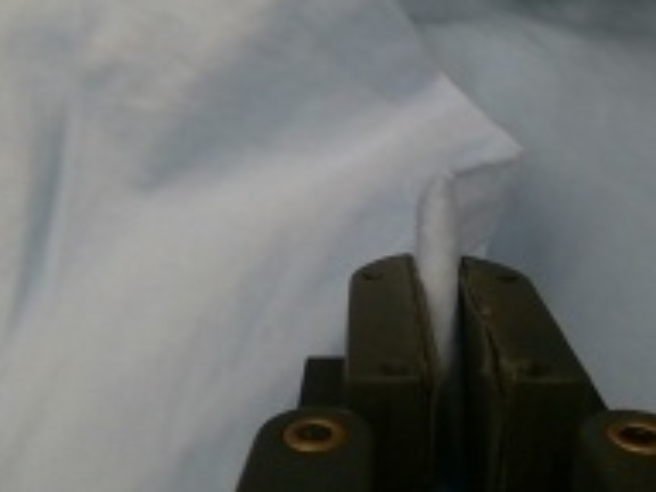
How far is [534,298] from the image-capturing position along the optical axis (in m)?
0.092

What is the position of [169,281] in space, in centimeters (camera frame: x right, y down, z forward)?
(-3.2, 0.7, 15.2)

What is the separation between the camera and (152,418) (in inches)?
5.18

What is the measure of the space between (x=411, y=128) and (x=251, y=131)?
0.038m

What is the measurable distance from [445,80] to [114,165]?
0.077 m

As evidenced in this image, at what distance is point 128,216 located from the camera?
0.167m

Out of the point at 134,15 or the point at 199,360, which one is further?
the point at 134,15

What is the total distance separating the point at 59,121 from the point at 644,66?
0.441ft

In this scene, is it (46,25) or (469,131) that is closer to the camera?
(469,131)

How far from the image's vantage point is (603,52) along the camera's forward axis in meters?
0.162

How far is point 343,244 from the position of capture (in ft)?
0.460

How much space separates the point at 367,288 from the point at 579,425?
34 mm

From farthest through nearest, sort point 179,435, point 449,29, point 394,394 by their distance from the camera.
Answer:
1. point 449,29
2. point 179,435
3. point 394,394

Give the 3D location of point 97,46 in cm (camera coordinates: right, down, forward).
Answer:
(-5.7, -4.9, 19.0)

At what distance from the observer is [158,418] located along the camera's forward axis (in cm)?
13.1

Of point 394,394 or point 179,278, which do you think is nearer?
point 394,394

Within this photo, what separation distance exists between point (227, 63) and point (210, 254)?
5.0cm

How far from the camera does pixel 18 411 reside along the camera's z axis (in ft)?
0.468

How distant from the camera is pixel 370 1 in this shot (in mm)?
174

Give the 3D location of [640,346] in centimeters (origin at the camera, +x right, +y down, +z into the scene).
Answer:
(5.6, 1.8, 12.8)

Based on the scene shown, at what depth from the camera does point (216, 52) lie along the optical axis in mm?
179

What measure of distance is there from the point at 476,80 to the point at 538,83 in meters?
0.013

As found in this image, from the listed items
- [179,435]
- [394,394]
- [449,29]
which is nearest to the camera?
[394,394]
